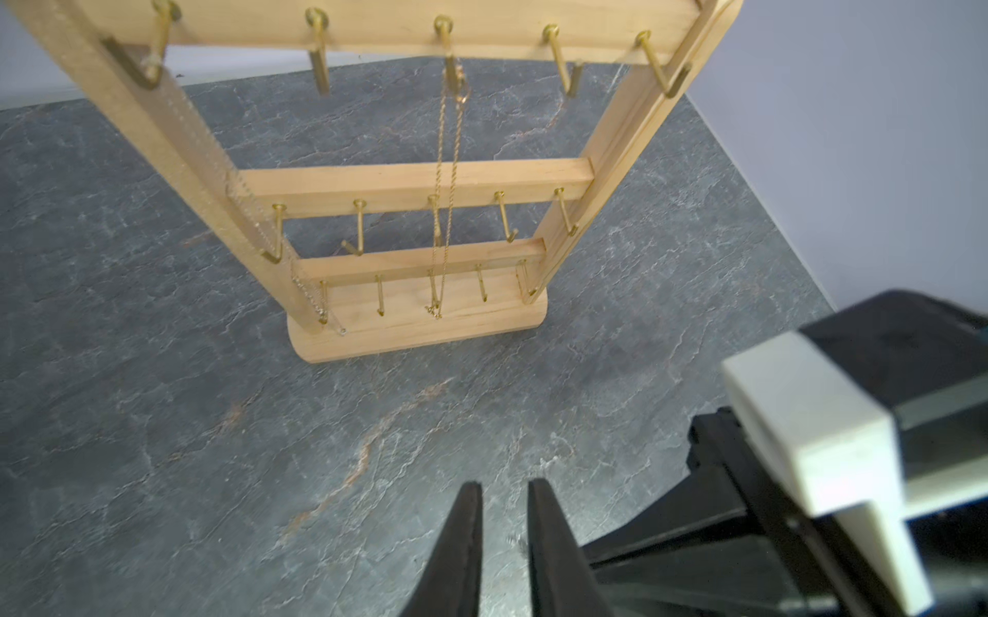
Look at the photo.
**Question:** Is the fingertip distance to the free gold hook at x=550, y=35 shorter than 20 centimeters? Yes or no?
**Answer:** Yes.

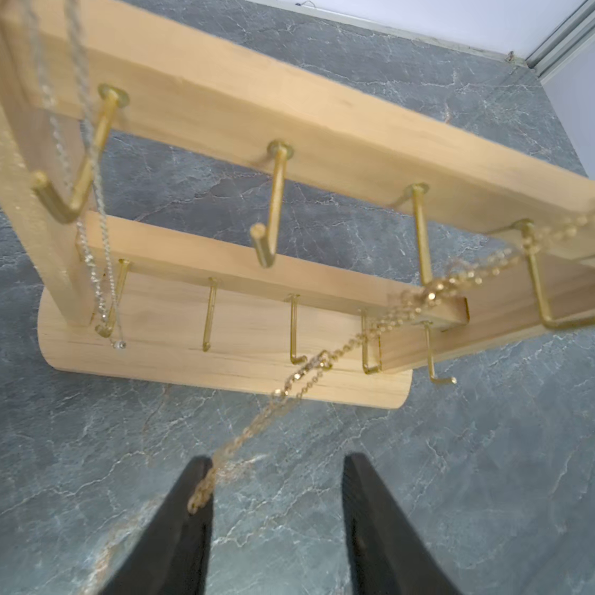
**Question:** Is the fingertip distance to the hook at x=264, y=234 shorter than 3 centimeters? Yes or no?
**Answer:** No.

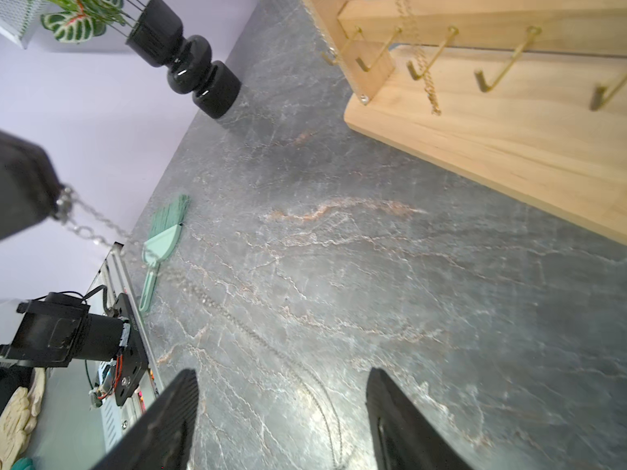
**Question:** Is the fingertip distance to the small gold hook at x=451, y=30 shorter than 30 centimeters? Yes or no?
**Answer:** Yes.

